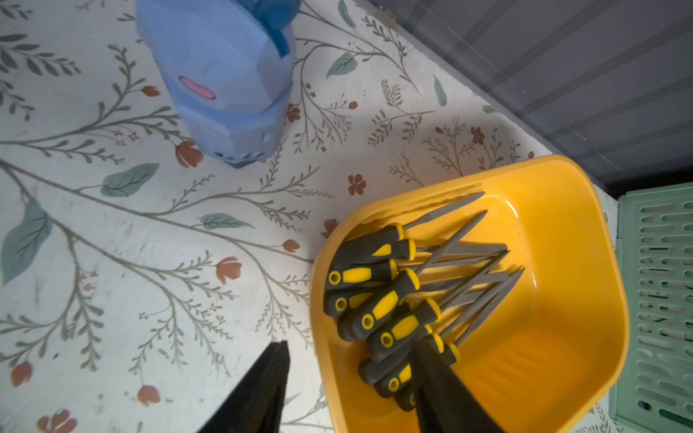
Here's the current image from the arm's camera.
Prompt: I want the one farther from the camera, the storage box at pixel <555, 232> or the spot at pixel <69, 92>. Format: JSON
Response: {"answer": "storage box at pixel <555, 232>"}

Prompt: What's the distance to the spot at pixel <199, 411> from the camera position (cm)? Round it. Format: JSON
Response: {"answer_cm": 14}

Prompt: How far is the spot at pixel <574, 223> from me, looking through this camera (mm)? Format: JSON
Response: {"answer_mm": 201}

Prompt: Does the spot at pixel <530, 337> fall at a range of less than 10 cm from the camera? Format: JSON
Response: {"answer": false}

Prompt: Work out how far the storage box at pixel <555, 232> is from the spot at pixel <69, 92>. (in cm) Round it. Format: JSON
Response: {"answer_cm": 36}

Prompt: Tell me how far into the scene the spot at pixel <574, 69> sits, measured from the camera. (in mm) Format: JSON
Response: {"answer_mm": 233}

